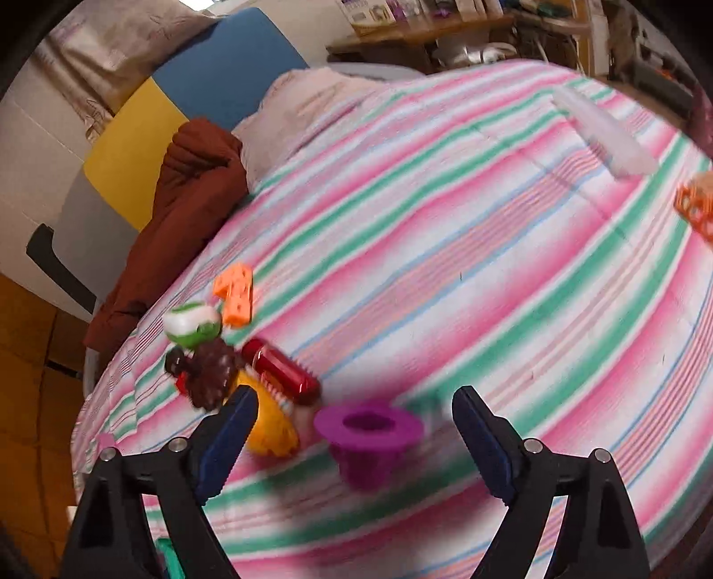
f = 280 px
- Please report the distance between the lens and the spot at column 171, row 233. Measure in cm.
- 29.1 centimeters.
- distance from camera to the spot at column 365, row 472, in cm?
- It's about 12.4 centimeters away.
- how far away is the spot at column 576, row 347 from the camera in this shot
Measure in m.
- About 0.120 meters from the camera.
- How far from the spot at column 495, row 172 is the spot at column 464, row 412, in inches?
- Best guess: 7.8 inches.
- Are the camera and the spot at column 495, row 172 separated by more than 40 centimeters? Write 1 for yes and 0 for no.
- 0
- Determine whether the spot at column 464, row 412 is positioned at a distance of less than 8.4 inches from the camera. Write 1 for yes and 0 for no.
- 1
